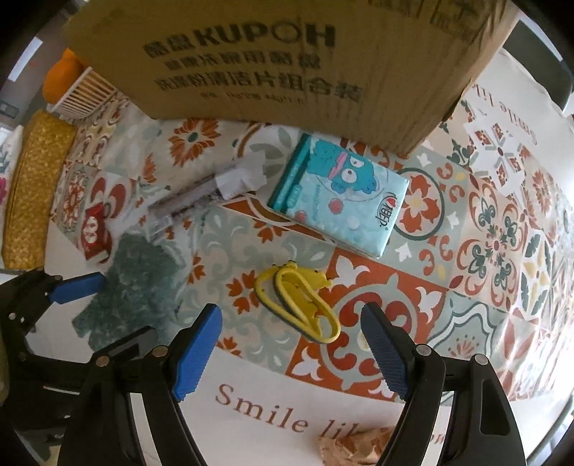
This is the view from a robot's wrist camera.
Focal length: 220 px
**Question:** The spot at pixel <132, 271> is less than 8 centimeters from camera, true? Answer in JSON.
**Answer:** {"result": false}

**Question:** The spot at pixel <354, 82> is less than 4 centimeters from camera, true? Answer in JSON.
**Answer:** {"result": false}

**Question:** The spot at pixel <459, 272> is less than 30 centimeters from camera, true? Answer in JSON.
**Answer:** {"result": true}

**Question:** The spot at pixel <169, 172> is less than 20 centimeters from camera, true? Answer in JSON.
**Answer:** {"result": true}

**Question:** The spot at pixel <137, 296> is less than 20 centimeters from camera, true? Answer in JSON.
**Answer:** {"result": true}

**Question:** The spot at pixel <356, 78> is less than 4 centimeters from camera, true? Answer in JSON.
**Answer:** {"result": false}

